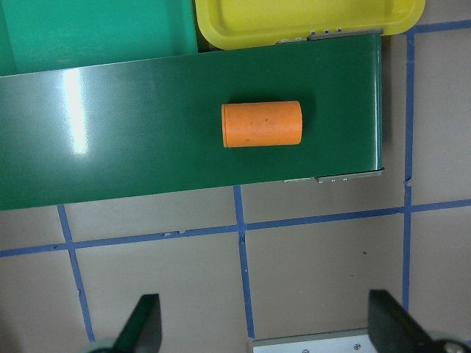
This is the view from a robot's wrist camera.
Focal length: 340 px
wrist cam up-down from the gripper axis to the green tray at 126,129 (inches)	3.4 up
the printed orange cylinder at 270,123 left/right from fingers (inches)	0.8 right
Fingers up or down in cam image for the yellow tray at 231,23	up
the printed orange cylinder at 270,123 camera range (inches)	13.6
TCP lateral offset to the green tray at 126,129 (inches)	5.3 left
end effector to the yellow tray at 231,23 axial (inches)	11.3
left or right from the fingertips to the yellow tray at 231,23	left
